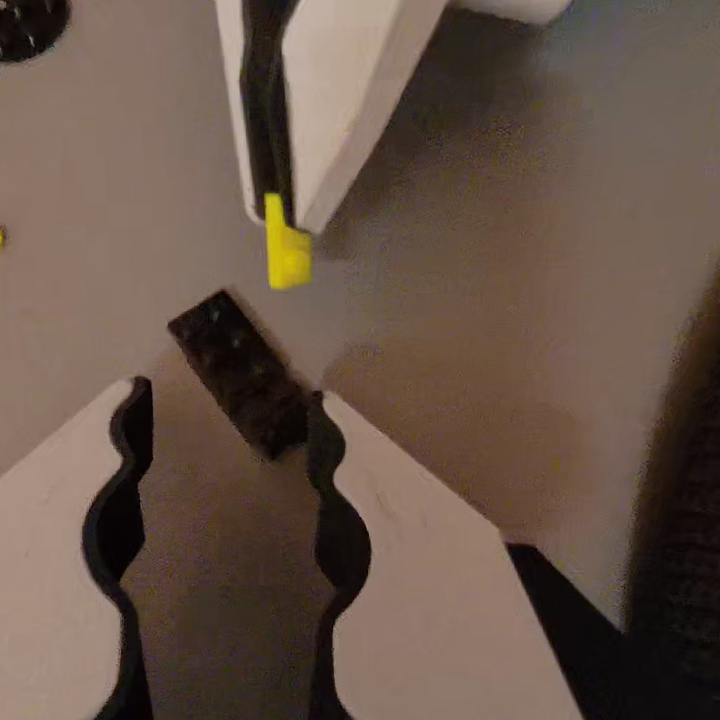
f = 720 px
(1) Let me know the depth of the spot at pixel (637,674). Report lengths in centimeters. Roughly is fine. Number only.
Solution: 8
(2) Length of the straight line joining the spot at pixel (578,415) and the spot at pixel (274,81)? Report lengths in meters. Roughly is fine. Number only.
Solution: 0.11
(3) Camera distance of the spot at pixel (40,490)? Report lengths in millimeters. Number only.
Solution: 95
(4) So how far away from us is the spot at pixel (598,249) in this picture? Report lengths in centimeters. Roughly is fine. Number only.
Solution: 21
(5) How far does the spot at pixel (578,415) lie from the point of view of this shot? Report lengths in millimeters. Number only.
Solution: 188
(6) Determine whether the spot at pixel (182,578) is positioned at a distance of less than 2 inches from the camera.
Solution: nope
